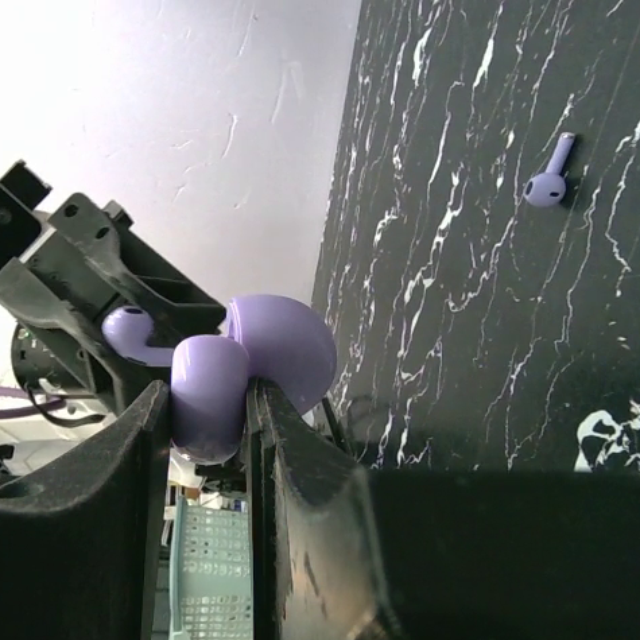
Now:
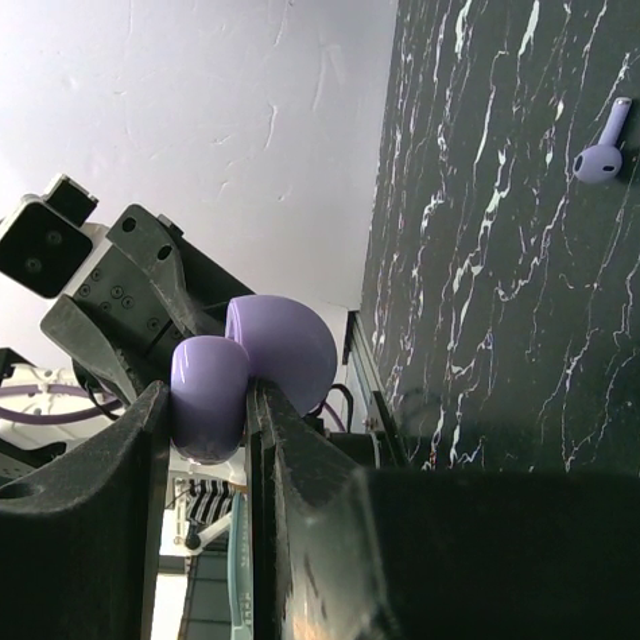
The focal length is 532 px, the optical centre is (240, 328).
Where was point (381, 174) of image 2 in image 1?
[335, 189]
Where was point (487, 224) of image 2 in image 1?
[439, 240]
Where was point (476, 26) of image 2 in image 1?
[433, 57]
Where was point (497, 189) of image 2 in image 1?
[450, 208]
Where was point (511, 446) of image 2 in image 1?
[457, 446]
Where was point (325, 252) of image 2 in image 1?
[277, 261]
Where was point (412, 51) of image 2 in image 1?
[370, 74]
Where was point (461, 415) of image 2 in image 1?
[409, 419]
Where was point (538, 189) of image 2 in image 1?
[488, 210]
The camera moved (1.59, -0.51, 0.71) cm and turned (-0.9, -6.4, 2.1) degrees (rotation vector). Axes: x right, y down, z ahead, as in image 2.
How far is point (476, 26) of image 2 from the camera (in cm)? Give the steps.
Same point in image 1: (433, 57)
Lens distortion: small
Without the rotation = (433, 57) rotated by (0.9, 6.4, -2.1) degrees = (494, 25)
Shift in x = 494 - 476 = 18 px
Pixels from centre = 494 - 240 = 254 px
Depth = (focal length · move right - pixels from centre · move ahead) / shift = (532 · 1.59 - 254 · 0.71) / 18 = (845.88 - 180.34) / 18 = 665.54 / 18 = 37.0 cm
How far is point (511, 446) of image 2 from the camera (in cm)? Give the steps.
Same point in image 1: (457, 446)
Lens distortion: small
Without the rotation = (457, 446) rotated by (0.9, 6.4, -2.1) degrees = (533, 434)
Shift in x = 533 - 511 = 22 px
Pixels from centre = 533 - 240 = 293 px
Depth = (focal length · move right - pixels from centre · move ahead) / shift = (532 · 1.59 - 293 · 0.71) / 22 = (845.88 - 208.03) / 22 = 637.85 / 22 = 29.0 cm
